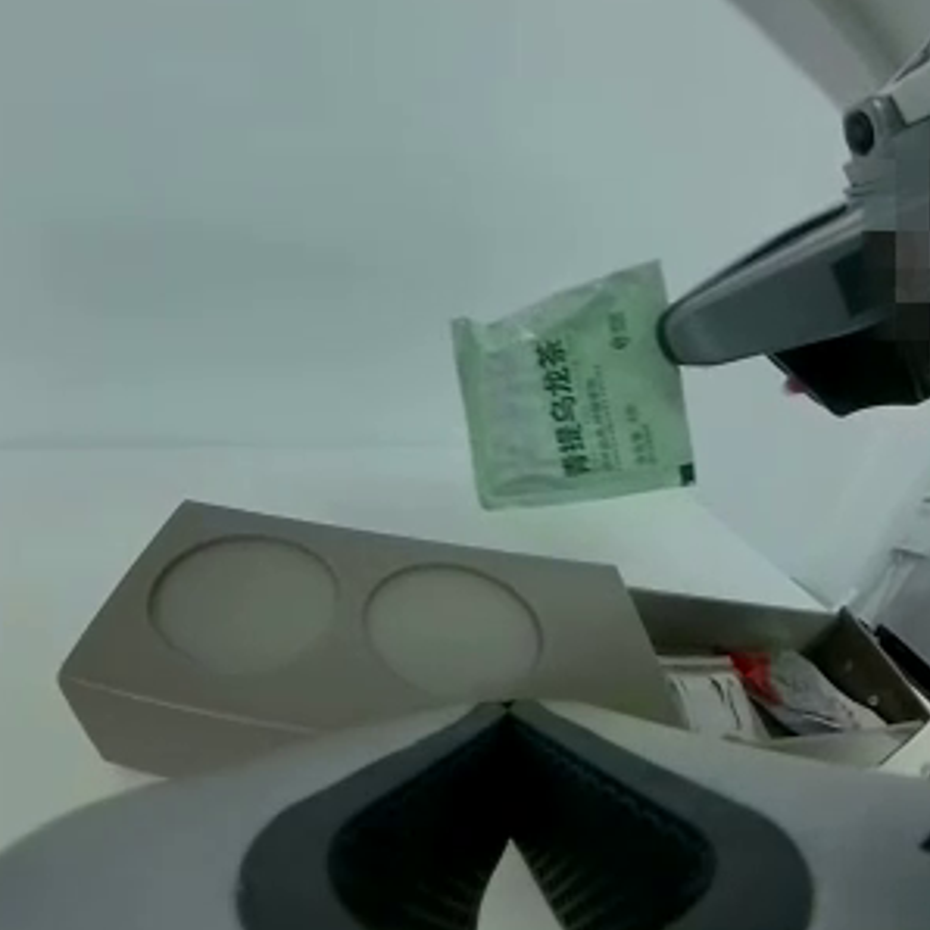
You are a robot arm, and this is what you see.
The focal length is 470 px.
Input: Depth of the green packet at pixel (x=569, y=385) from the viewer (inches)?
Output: Roughly 6.9 in.
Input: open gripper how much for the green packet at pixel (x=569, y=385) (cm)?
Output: Somewhere near 8.5 cm.
